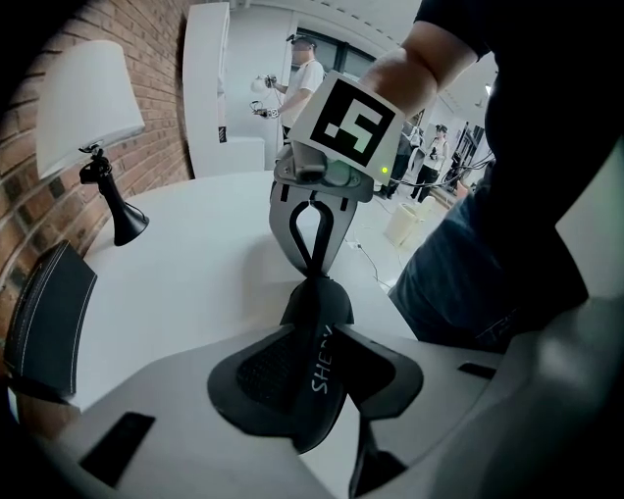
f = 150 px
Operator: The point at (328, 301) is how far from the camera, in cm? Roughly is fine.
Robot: 12
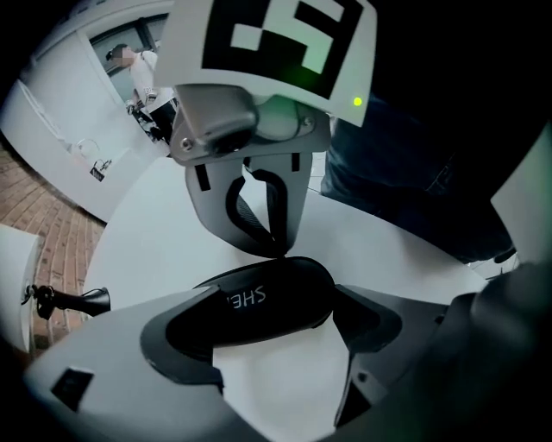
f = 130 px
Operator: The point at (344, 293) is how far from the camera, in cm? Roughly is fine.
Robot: 7
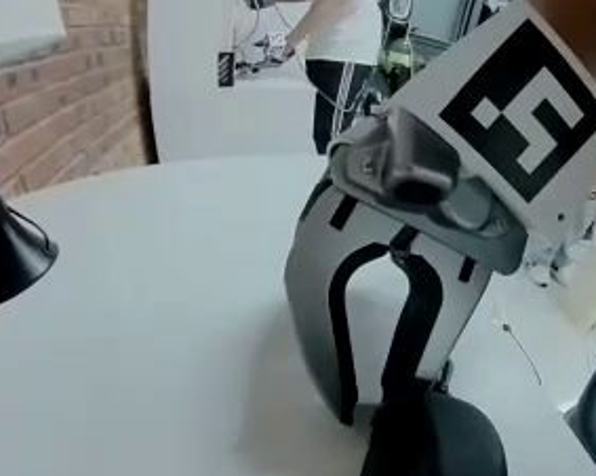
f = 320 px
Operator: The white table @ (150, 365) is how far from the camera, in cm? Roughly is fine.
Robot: 21
